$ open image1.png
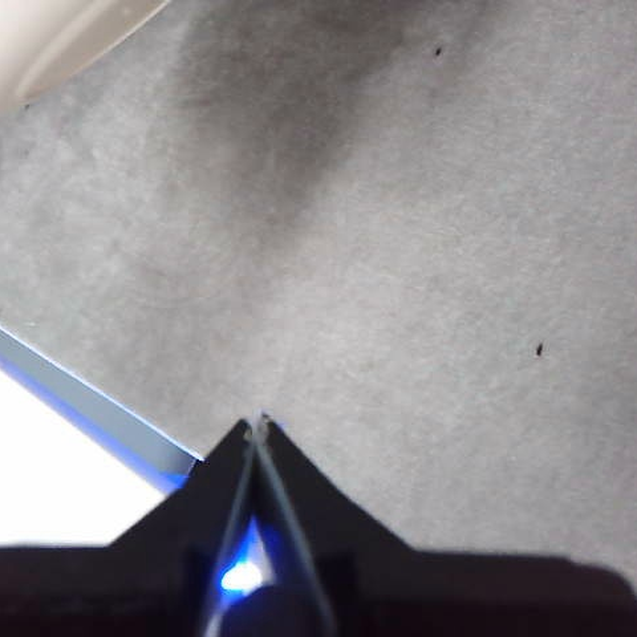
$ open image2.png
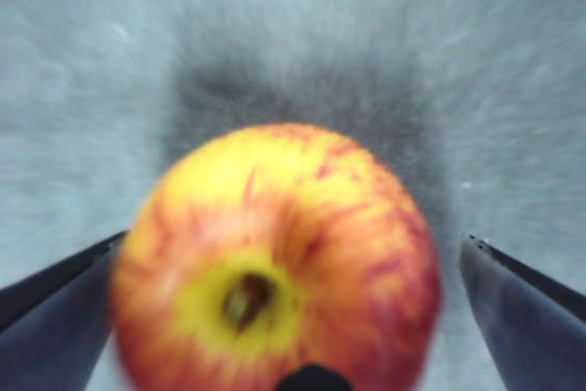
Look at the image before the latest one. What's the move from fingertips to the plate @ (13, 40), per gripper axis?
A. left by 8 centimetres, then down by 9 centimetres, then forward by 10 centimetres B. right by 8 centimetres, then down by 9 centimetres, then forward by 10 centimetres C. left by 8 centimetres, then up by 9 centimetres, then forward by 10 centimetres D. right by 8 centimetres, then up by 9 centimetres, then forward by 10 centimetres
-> C
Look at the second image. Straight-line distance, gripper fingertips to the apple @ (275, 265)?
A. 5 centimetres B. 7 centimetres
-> A
